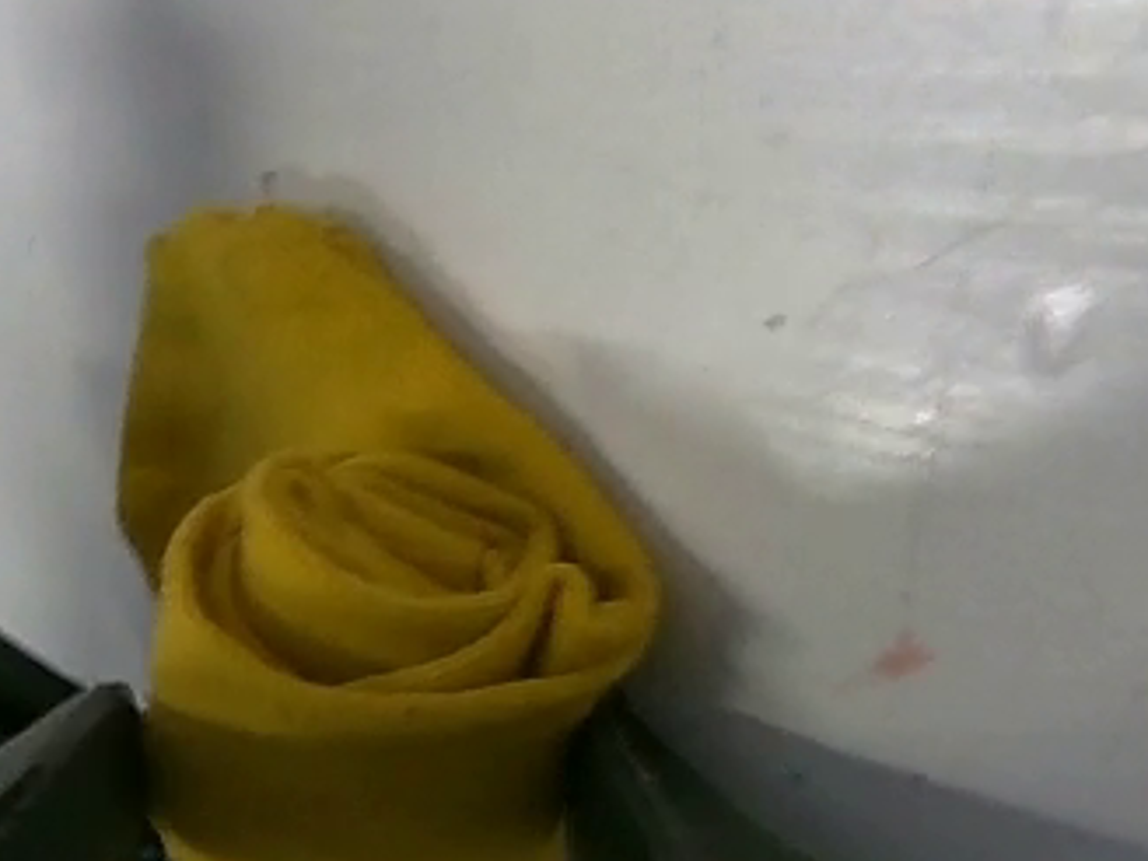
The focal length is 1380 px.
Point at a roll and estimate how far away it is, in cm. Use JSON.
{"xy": [376, 649], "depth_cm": 13.5}
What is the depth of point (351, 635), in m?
0.14
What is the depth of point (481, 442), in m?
0.15
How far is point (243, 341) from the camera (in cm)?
16.9
